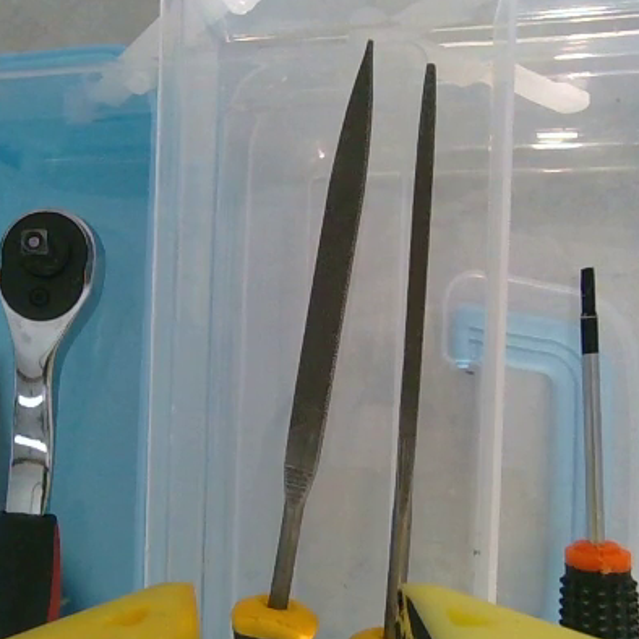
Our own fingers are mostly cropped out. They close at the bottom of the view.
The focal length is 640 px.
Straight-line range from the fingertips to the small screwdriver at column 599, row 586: 5.8 centimeters.
